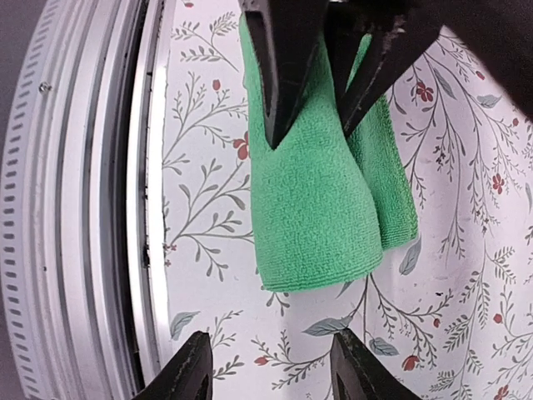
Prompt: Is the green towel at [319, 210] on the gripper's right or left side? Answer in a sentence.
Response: With respect to the fingers, the green towel at [319, 210] is located on the right.

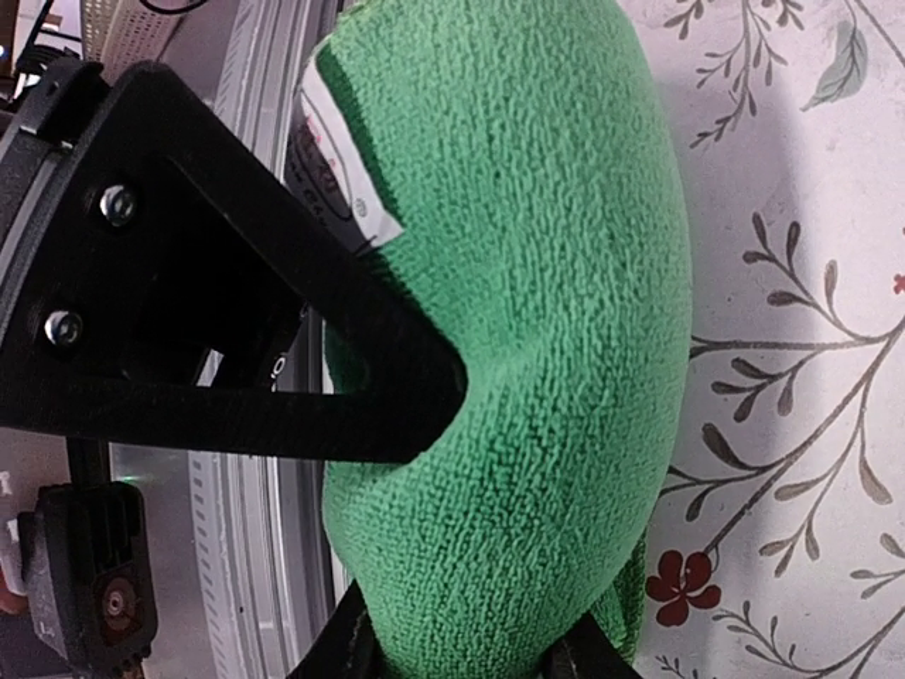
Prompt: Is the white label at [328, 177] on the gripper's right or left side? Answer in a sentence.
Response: With respect to the fingers, the white label at [328, 177] is located on the left.

